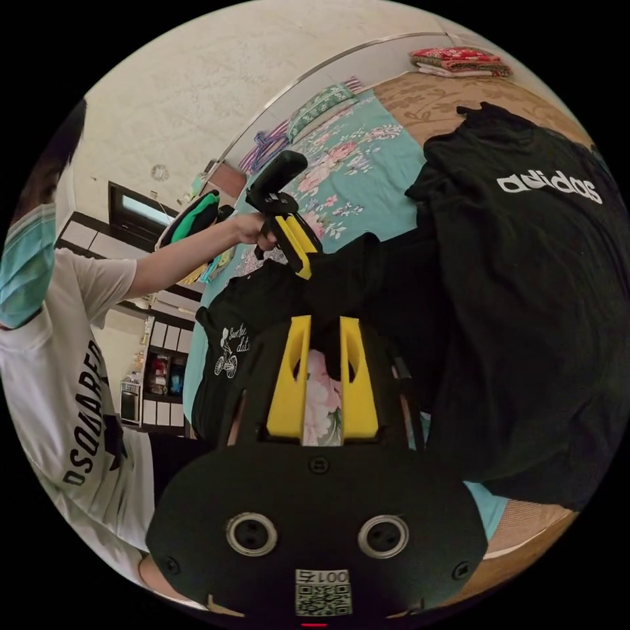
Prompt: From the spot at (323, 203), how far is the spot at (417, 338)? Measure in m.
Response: 0.510

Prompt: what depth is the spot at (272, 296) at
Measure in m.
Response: 0.523

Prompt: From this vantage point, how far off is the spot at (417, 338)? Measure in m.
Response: 0.199

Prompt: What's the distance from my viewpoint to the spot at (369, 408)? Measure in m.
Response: 0.065

